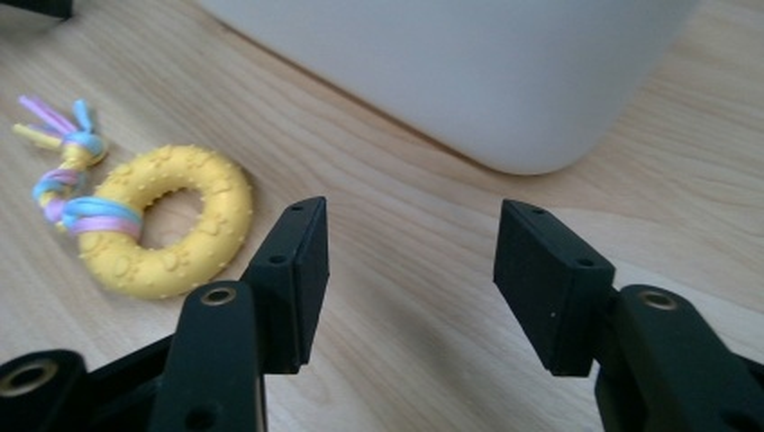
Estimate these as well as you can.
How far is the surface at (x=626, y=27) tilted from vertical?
roughly 5 deg
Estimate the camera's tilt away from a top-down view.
roughly 28 deg
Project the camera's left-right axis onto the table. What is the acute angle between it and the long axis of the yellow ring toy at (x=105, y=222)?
roughly 27 deg
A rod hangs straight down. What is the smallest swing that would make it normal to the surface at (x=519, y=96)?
roughly 90 deg
